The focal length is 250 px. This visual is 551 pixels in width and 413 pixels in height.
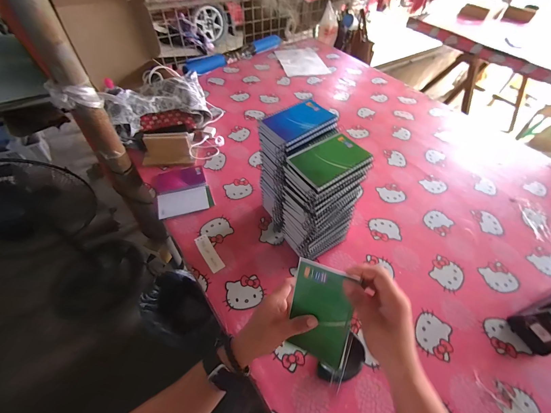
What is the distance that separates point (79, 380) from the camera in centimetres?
133.9

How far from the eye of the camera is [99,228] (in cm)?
150.0

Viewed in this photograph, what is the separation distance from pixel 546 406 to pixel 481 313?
16.3cm

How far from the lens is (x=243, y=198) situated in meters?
0.719

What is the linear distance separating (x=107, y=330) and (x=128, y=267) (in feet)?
1.251

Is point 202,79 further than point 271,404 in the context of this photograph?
Yes

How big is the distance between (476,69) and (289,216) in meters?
2.080

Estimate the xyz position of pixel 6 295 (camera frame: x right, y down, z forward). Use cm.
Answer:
(-141.0, 46.5, 131.0)

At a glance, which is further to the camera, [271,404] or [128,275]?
[128,275]

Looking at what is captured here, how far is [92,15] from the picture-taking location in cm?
86.6

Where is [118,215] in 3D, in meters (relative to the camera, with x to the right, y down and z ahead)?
(-0.977, 0.054, 1.557)

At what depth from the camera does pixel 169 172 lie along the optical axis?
2.478 ft

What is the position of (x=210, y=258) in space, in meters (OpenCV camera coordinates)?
(-0.156, 0.125, 0.600)

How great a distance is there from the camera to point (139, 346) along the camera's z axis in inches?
57.06

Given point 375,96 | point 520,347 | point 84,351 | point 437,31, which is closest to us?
point 520,347

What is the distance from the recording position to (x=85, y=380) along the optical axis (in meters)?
1.350

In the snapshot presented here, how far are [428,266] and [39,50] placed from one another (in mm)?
983

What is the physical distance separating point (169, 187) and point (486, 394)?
84.6 cm

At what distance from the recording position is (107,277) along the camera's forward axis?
1408mm

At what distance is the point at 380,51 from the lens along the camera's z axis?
2096 mm

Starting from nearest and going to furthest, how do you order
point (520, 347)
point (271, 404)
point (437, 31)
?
point (271, 404)
point (520, 347)
point (437, 31)

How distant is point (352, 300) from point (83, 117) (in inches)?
27.89

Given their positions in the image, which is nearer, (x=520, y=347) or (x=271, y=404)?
(x=271, y=404)
